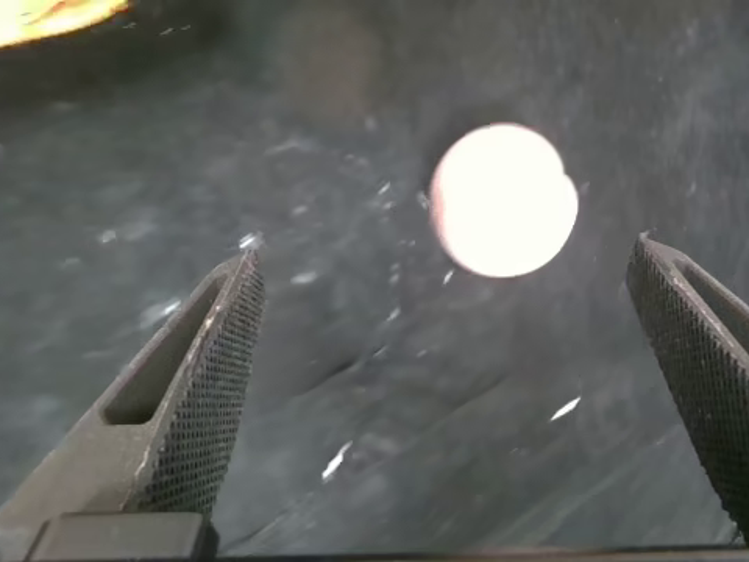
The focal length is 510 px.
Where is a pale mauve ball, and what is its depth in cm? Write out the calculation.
Pixel: (503, 195)
Edge pixels: (468, 135), (535, 269)
Span in pixels = √((535 - 468)² + (269 - 135)²) = 150 px
Physical span ≈ 7.1 cm
Distance from the camera = focal length × physical span / span in pixels = 510 × 7.1 / 150 = 24.1 cm
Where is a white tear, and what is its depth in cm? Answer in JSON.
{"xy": [568, 406], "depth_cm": 31.1}
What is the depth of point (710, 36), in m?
0.33
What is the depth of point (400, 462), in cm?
26.2
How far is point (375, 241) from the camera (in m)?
0.24
